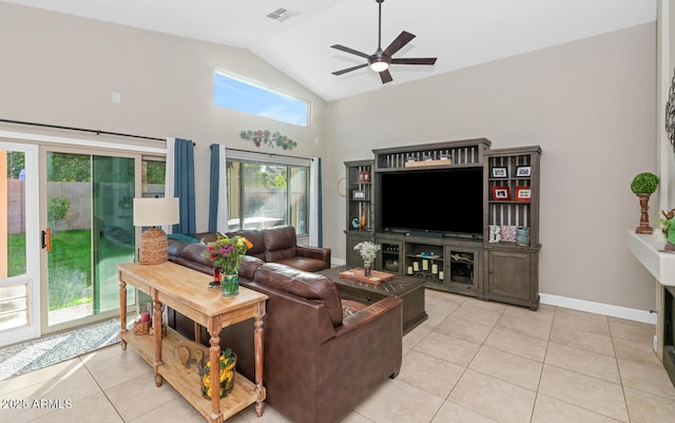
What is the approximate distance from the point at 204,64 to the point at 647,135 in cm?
587

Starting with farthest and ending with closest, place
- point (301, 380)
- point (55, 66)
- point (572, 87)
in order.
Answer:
point (572, 87) → point (55, 66) → point (301, 380)

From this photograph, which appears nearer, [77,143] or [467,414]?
[467,414]

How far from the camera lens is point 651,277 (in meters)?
3.74

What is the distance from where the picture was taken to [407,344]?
3207 millimetres

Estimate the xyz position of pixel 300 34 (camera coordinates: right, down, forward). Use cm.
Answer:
(-56, -267, 475)

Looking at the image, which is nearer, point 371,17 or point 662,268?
point 662,268

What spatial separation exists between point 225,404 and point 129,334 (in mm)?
1625

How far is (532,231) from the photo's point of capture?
162 inches

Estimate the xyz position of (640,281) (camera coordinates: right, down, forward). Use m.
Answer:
(3.63, 0.83, 3.78)

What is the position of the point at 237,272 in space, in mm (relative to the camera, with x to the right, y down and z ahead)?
(-743, 456, 2354)

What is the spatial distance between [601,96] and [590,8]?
102cm

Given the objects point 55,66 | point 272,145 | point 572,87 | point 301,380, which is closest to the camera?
point 301,380

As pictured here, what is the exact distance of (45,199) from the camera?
339 centimetres

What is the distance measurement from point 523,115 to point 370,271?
10.2ft

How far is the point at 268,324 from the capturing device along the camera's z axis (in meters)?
2.13

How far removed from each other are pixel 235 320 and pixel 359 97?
5334mm

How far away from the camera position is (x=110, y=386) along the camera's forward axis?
250 cm

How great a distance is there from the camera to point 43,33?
3.33 meters

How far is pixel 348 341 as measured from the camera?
2043 millimetres

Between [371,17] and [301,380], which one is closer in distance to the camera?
[301,380]

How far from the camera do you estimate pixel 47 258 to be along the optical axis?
136 inches

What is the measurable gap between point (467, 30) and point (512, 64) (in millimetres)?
905
